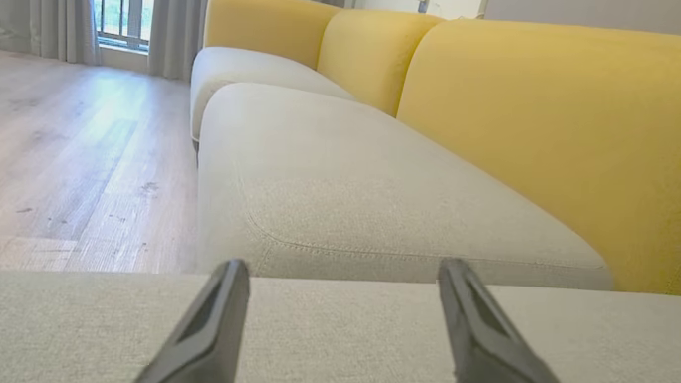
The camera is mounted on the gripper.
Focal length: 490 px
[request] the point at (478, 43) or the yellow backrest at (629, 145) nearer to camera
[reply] The yellow backrest at (629, 145) is nearer the lens.
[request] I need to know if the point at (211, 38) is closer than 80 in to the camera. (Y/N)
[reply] N
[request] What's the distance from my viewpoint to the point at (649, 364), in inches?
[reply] 13.6 in or so.
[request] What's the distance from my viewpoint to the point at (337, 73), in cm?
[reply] Estimated at 236.0 cm.
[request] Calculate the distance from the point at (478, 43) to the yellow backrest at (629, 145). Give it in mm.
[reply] I get 607 mm.
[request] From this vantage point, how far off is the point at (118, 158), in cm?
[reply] Roughly 168.3 cm.
